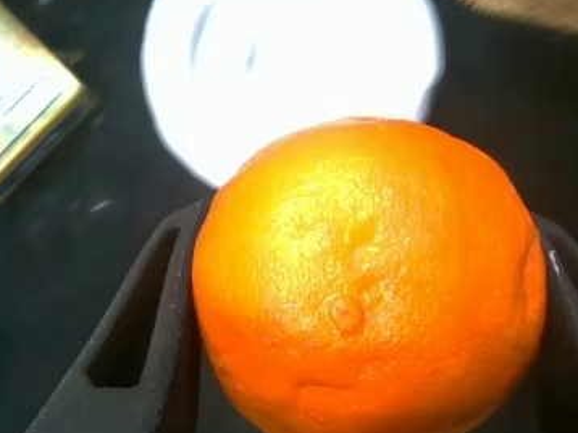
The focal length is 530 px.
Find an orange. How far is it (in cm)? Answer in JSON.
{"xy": [372, 267], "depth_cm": 8.1}
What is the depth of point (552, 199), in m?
0.220
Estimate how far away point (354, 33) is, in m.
0.187
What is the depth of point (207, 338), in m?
0.095
